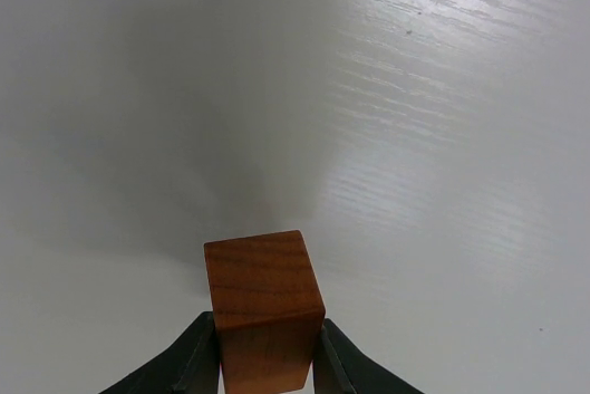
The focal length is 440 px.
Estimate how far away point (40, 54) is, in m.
0.125
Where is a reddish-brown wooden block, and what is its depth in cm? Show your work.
Location: (268, 305)
Endpoints: (215, 322), (324, 306)
Size in pixels = √((324 - 215)² + (322 - 306)²) = 110 px
Actual size ≈ 2.9 cm
Distance from the camera = focal length × actual size / size in pixels = 440 × 2.9 / 110 = 11.6 cm
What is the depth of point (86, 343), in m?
0.214
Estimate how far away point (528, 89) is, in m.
0.130
